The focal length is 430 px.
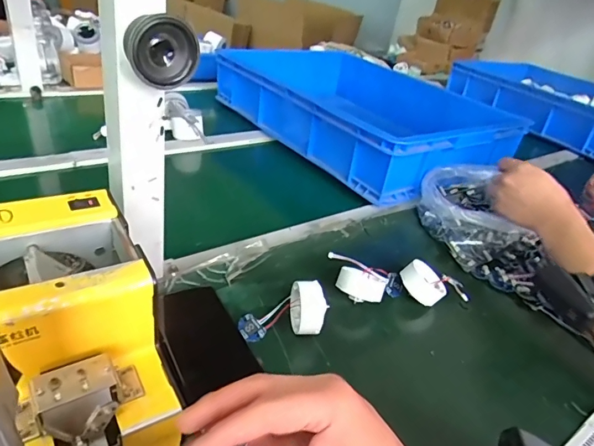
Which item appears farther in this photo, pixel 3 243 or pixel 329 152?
pixel 329 152

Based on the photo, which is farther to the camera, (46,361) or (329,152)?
(329,152)

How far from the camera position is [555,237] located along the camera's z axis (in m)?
0.519

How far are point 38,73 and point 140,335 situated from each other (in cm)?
81.4

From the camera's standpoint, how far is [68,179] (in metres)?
0.998

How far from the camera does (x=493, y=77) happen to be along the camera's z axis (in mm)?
1185

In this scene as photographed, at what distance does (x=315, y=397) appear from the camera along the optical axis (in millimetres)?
235

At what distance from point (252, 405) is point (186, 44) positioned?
265 mm

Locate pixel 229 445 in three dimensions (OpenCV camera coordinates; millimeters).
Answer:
(-36, 117, 227)

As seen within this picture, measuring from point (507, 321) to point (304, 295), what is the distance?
0.289 m

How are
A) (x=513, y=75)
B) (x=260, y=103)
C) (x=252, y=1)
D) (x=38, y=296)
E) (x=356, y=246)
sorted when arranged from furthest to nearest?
(x=252, y=1) → (x=513, y=75) → (x=260, y=103) → (x=356, y=246) → (x=38, y=296)

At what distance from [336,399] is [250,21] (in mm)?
2606

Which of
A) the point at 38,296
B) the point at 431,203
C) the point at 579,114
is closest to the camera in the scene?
the point at 38,296

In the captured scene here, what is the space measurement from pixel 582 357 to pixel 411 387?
216 mm

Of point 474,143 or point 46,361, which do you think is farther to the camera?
point 474,143

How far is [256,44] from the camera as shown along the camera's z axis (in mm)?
2538

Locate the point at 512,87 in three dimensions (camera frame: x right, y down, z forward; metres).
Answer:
(0.564, -0.355, 1.132)

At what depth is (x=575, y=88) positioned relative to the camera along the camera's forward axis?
1.216m

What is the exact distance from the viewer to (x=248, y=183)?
0.978 m

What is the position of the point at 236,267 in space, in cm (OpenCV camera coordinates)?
(-7.1, 5.2, 50.6)

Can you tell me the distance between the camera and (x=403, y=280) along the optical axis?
518 millimetres

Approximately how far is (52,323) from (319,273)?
0.314 metres

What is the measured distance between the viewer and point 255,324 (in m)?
0.445
